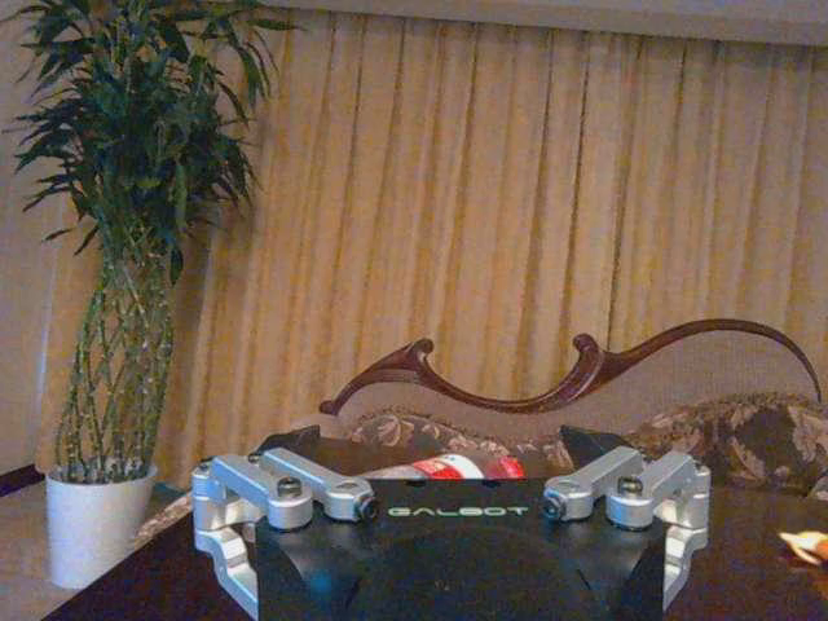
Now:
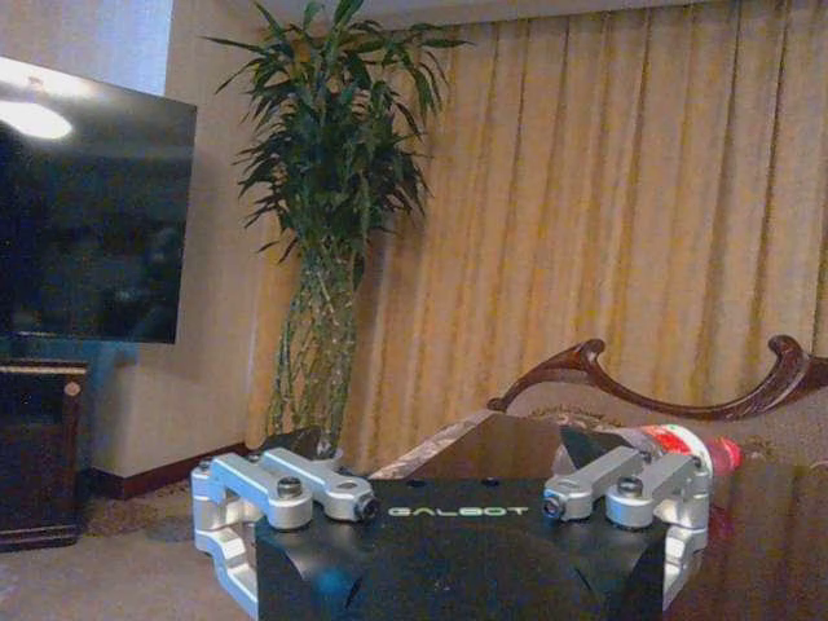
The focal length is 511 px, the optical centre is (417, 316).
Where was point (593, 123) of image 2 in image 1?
[426, 127]
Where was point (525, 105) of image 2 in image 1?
[361, 101]
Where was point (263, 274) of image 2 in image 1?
[59, 266]
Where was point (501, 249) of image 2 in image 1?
[336, 246]
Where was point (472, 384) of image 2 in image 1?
[307, 387]
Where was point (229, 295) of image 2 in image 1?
[10, 290]
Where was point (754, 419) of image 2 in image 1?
[561, 410]
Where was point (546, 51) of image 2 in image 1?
[382, 49]
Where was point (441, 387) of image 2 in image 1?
[274, 390]
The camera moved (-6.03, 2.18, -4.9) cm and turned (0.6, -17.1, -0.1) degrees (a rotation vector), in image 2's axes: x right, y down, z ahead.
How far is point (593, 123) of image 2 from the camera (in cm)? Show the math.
In image 1: (426, 127)
Lens distortion: small
With the camera's turn undone = (426, 127) rotated by (-0.6, 17.1, 0.1) degrees = (584, 124)
Parallax in x = 584 − 593 = -9 px, too small to triangulate
Depth ≈ 224.7 cm
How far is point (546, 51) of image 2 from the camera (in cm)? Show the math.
In image 1: (382, 49)
Lens distortion: small
With the camera's turn undone = (382, 49) rotated by (-0.6, 17.1, 0.1) degrees = (537, 49)
Parallax in x = 537 − 546 = -9 px, too small to triangulate
Depth ≈ 233.3 cm
